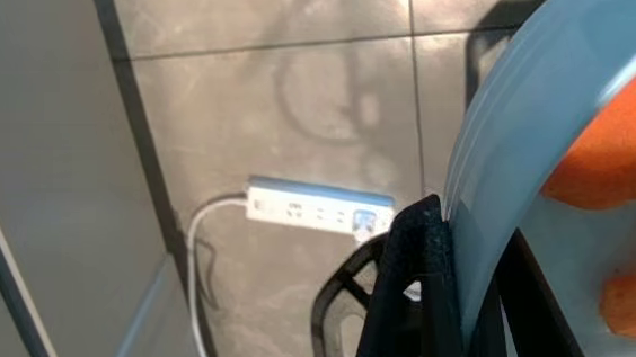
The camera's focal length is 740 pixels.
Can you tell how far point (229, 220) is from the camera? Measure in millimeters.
~1100 millimeters.
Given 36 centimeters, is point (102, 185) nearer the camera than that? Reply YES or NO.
NO.
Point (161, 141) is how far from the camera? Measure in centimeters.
~105.4 centimeters.
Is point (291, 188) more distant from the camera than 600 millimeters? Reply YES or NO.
YES.
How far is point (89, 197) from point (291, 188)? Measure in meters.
~0.316 meters.
